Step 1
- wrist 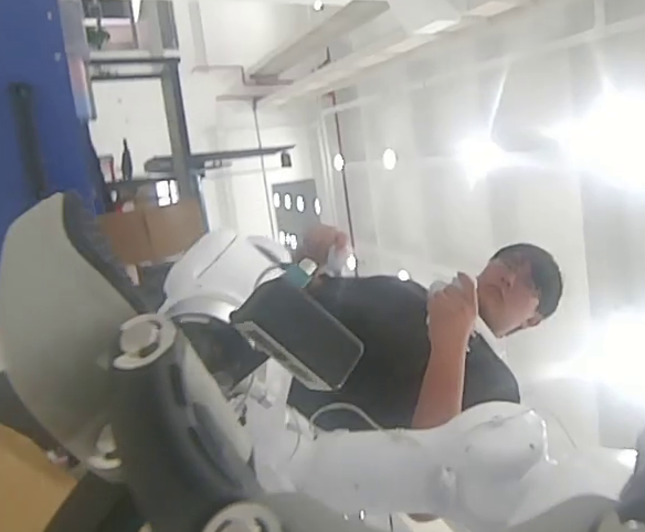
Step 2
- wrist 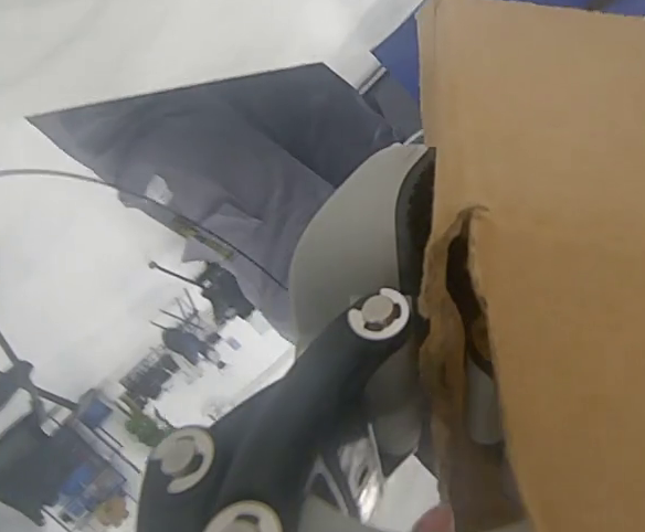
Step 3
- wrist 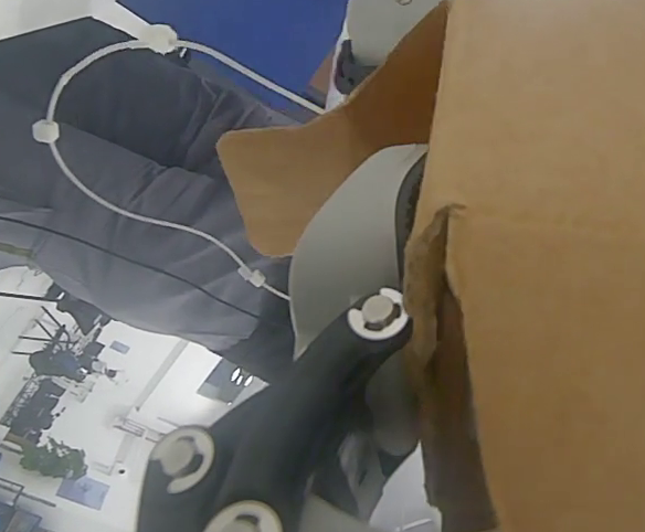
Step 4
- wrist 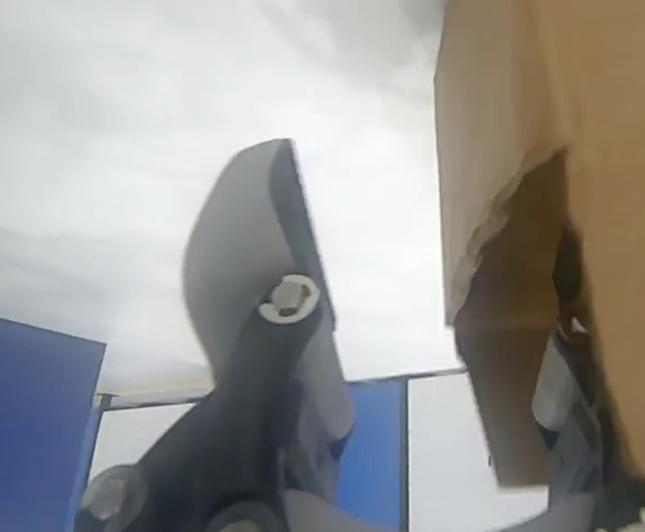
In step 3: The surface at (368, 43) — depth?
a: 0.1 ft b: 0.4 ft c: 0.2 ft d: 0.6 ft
d: 0.6 ft
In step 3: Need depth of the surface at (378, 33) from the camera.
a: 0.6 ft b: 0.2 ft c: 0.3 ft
a: 0.6 ft
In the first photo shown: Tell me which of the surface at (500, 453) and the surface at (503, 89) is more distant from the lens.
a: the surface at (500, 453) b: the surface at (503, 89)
b: the surface at (503, 89)
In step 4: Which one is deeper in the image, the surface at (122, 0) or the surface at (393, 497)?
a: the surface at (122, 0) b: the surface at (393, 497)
b: the surface at (393, 497)
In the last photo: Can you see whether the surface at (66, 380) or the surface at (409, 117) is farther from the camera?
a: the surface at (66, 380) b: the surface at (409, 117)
a: the surface at (66, 380)
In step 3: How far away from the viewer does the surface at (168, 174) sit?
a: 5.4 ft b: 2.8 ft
b: 2.8 ft
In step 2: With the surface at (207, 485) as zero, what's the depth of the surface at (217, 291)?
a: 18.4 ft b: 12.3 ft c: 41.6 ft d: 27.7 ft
a: 18.4 ft
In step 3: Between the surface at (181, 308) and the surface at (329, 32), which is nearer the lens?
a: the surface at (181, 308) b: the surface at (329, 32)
b: the surface at (329, 32)
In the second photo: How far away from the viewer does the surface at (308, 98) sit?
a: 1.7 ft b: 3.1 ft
b: 3.1 ft
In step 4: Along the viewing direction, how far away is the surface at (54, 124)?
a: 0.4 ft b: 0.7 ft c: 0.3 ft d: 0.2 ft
b: 0.7 ft
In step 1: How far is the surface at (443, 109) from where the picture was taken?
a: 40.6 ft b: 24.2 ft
b: 24.2 ft
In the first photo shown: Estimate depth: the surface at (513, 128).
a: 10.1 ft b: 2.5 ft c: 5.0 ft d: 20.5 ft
d: 20.5 ft
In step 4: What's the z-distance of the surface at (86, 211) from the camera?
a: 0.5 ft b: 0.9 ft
b: 0.9 ft
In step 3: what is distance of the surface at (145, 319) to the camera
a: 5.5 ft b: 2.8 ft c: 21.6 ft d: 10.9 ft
b: 2.8 ft
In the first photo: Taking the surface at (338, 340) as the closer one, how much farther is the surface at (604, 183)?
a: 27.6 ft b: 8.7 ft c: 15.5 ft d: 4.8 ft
c: 15.5 ft
